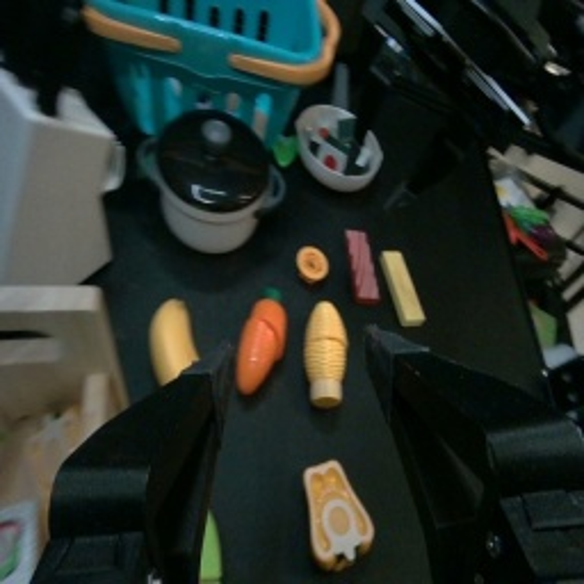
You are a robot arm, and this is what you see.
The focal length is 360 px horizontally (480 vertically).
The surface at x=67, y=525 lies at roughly 68 millimetres from the camera.
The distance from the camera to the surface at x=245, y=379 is 284 millimetres.
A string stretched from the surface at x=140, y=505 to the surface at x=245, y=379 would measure 217 millimetres.
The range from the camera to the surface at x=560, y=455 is 72 millimetres.
